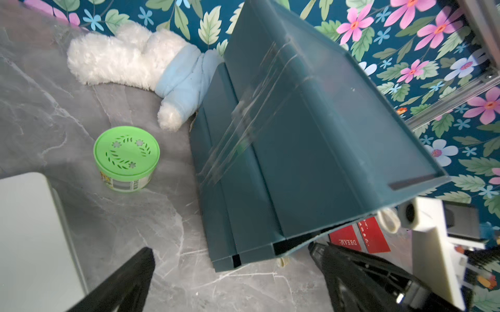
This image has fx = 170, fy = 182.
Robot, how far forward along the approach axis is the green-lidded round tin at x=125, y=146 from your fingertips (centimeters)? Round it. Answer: 13 centimetres
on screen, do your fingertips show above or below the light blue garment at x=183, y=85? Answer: below
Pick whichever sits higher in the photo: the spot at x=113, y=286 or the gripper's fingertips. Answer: the gripper's fingertips
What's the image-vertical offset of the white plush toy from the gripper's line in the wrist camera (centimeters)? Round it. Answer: 9 centimetres up
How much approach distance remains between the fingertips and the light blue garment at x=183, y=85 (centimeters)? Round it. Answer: 24 centimetres
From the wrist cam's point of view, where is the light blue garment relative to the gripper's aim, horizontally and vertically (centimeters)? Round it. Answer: 9 centimetres left and 6 centimetres up
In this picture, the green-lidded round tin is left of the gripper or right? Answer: left
